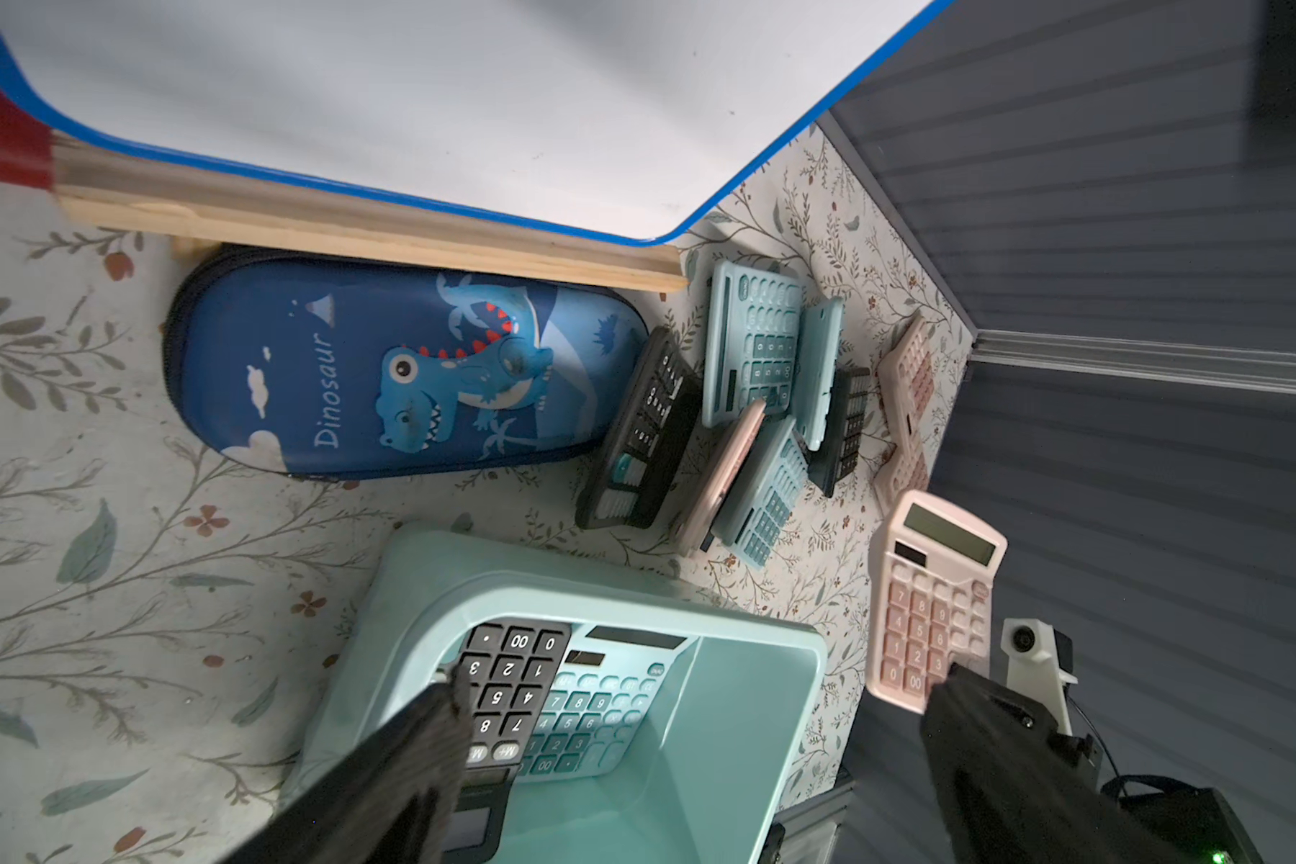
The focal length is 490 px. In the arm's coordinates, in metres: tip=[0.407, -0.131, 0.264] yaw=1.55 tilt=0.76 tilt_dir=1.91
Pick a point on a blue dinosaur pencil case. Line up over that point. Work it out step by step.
Blue dinosaur pencil case: pixel (397, 365)
Where the gripper would land: (415, 463)
Offset right in the picture ≈ -0.004 m
Offset up in the picture ≈ 0.049 m
Picture right, in the arm's axes = (cos(yaw), sin(yaw)) = (cos(1.55), sin(1.55)) = (0.021, 1.000)
Picture up, in the arm's axes = (-sin(yaw), cos(yaw)) = (-1.000, 0.021)
Move = offset right * picture right + offset up * picture up = -0.004 * (0.021, 1.000) + 0.049 * (-1.000, 0.021) = (-0.049, -0.003) m
Goal = tip + move = (0.407, -0.131) + (-0.049, -0.003) = (0.358, -0.134) m
Distance to move = sqrt((-0.049)^2 + (-0.003)^2) = 0.049 m
Lined up to begin with (within 0.02 m)? 0.049 >= 0.02, so no
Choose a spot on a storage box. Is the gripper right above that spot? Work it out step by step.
Storage box: pixel (747, 747)
Where the gripper would land: (415, 463)
Offset right in the picture ≈ 0.178 m
Offset up in the picture ≈ -0.222 m
Picture right, in the arm's axes = (cos(yaw), sin(yaw)) = (cos(1.55), sin(1.55)) = (0.021, 1.000)
Picture up, in the arm's axes = (-sin(yaw), cos(yaw)) = (-1.000, 0.021)
Move = offset right * picture right + offset up * picture up = 0.178 * (0.021, 1.000) + (-0.222) * (-1.000, 0.021) = (0.226, 0.173) m
Goal = tip + move = (0.407, -0.131) + (0.226, 0.173) = (0.633, 0.042) m
Distance to move = sqrt(0.226^2 + 0.173^2) = 0.285 m
Lined up (within 0.02 m)? 0.285 >= 0.02, so no
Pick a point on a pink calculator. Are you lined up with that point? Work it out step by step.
Pink calculator: pixel (934, 599)
Where the gripper would land: (415, 463)
Offset right in the picture ≈ 0.299 m
Offset up in the picture ≈ -0.124 m
Picture right, in the arm's axes = (cos(yaw), sin(yaw)) = (cos(1.55), sin(1.55)) = (0.021, 1.000)
Picture up, in the arm's axes = (-sin(yaw), cos(yaw)) = (-1.000, 0.021)
Move = offset right * picture right + offset up * picture up = 0.299 * (0.021, 1.000) + (-0.124) * (-1.000, 0.021) = (0.130, 0.296) m
Goal = tip + move = (0.407, -0.131) + (0.130, 0.296) = (0.537, 0.165) m
Distance to move = sqrt(0.130^2 + 0.296^2) = 0.323 m
Lined up (within 0.02 m)? 0.323 >= 0.02, so no
